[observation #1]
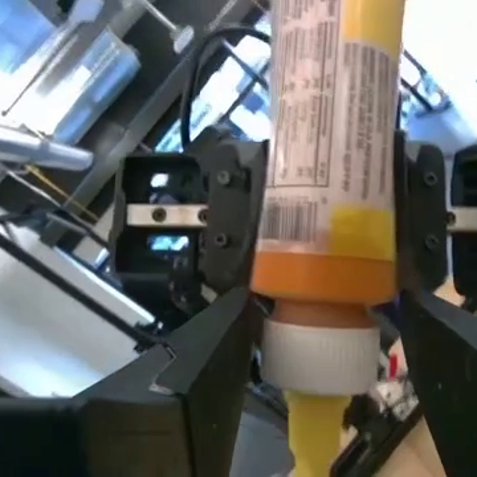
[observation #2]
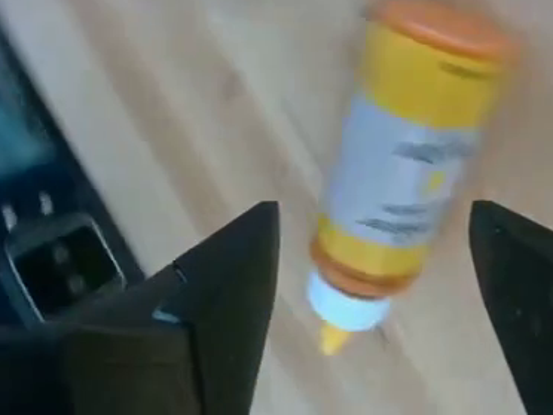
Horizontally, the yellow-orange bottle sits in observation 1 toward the right.
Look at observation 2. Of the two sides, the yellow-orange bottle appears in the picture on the right.
